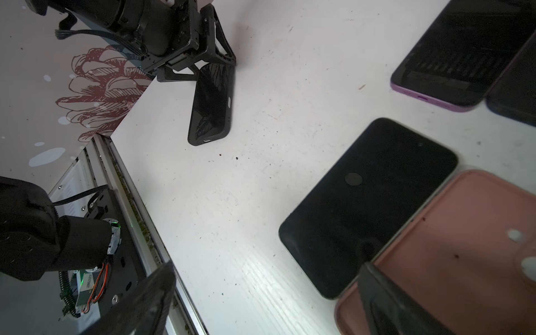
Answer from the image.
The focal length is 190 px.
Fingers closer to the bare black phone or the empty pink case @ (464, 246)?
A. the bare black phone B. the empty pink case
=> A
